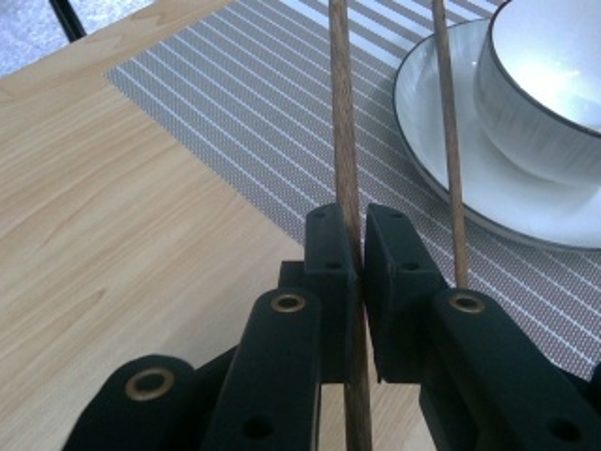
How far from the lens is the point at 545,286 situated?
20.6cm

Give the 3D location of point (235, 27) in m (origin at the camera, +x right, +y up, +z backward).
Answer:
(-0.050, 0.155, -0.318)

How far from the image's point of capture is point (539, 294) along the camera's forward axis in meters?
0.204

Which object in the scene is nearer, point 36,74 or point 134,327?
point 134,327

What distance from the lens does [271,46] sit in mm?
306

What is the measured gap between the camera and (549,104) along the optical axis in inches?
9.08

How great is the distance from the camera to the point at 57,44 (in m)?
1.237

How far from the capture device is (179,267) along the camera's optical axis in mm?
216

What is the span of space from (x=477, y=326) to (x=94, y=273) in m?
0.203

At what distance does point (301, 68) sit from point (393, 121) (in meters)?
0.080

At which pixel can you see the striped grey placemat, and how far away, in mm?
[246, 113], 270 mm

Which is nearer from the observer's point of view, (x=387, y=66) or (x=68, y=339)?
(x=68, y=339)

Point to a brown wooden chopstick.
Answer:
(342, 132)

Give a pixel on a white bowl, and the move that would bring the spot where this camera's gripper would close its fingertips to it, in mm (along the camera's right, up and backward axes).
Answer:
(575,104), offset (142, 75, -112)

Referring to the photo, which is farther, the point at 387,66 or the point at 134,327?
the point at 387,66

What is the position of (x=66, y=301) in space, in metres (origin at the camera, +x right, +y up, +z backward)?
(-0.117, -0.038, -0.207)

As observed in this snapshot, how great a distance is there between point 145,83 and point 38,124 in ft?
0.240

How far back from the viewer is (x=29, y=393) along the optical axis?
0.609ft

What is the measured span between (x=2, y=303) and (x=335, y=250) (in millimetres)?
202

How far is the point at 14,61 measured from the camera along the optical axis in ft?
3.942

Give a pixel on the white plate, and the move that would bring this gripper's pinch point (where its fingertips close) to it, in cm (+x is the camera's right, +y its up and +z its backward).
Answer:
[519,211], offset (10.7, 1.4, -10.8)
